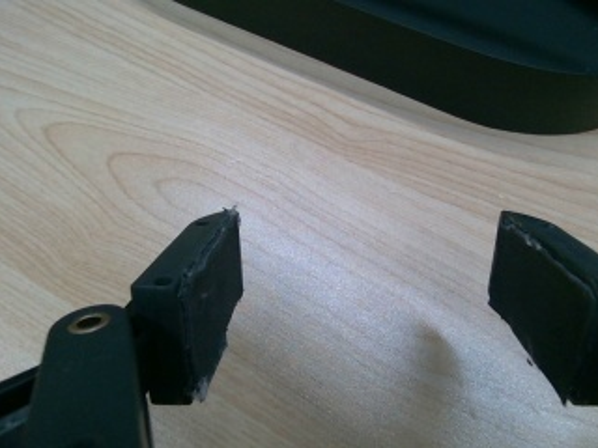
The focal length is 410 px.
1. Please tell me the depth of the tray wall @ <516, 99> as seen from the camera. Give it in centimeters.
15.0 cm
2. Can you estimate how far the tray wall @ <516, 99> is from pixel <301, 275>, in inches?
4.3 in
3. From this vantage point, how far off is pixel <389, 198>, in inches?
5.6 in
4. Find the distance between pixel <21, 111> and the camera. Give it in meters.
0.161 m
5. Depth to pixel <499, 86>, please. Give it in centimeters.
14.8 cm
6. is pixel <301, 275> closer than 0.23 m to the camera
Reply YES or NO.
YES
